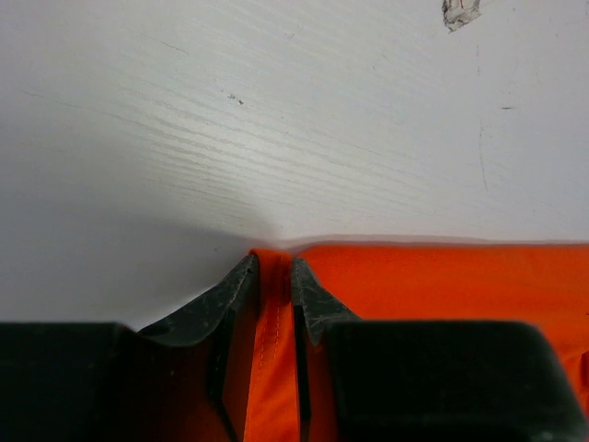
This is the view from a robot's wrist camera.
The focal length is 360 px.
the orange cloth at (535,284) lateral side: right
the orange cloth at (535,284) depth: 10 inches
